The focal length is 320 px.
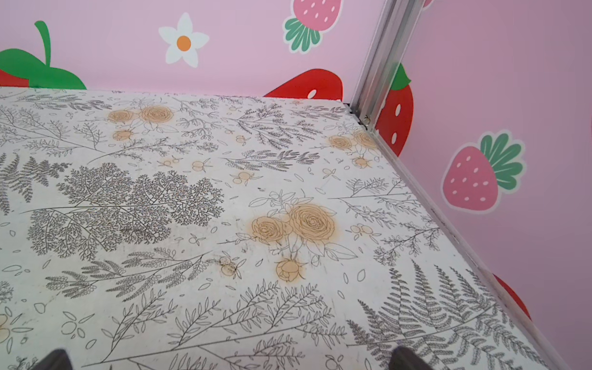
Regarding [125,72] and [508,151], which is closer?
[508,151]

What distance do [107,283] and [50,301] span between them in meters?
0.035

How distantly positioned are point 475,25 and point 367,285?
27.6 cm

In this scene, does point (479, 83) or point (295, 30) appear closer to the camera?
point (479, 83)

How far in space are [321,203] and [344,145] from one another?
109mm

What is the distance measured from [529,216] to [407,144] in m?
0.173

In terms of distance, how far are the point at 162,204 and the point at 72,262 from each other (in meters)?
0.082

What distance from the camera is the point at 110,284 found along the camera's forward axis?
0.197m

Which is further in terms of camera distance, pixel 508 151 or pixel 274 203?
pixel 508 151

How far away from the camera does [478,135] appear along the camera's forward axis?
0.368 m

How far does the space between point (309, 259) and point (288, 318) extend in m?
0.052

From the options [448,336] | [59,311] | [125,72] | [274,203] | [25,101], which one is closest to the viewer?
[59,311]

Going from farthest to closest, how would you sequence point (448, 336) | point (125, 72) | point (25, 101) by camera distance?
point (125, 72) → point (25, 101) → point (448, 336)

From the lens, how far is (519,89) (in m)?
0.329

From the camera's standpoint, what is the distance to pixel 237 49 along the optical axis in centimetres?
43.4

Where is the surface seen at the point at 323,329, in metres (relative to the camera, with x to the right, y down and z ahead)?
(0.015, 0.087, 0.218)

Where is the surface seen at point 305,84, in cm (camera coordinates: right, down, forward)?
(1.0, -14.0, 49.5)

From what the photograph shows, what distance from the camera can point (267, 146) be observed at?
0.363 meters

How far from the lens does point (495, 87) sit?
13.75 inches

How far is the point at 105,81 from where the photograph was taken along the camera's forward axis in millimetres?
403

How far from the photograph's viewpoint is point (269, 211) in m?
0.287

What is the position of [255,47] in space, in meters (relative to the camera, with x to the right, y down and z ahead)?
(-0.058, -0.176, 0.441)

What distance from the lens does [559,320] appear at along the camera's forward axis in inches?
11.80
